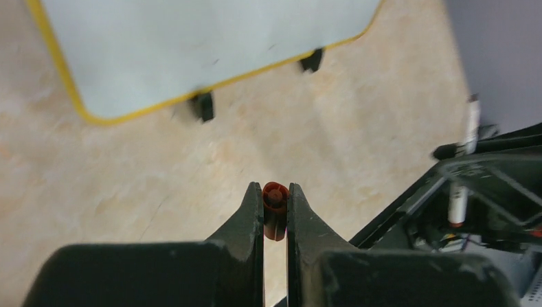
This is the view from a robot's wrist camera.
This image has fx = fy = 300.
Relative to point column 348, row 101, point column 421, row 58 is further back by 10.7cm.
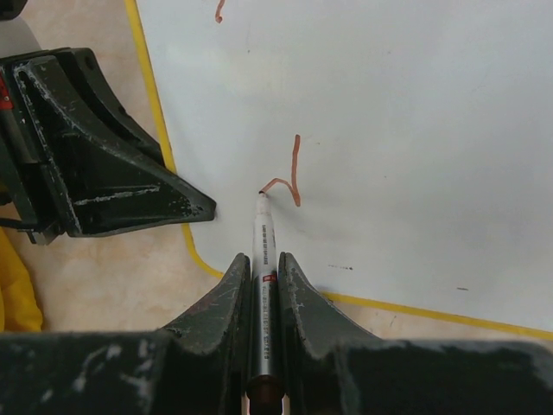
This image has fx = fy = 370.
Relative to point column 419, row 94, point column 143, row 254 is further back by 15.6cm.
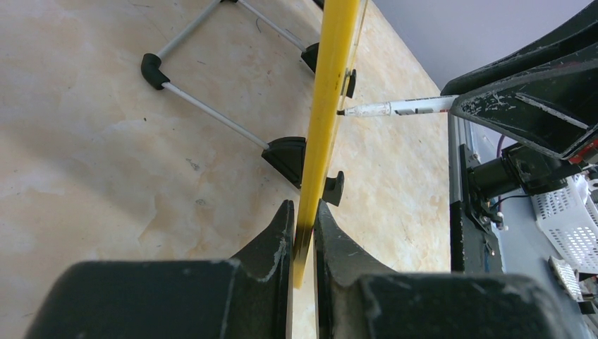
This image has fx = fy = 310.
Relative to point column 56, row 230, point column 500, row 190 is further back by 37.9cm.
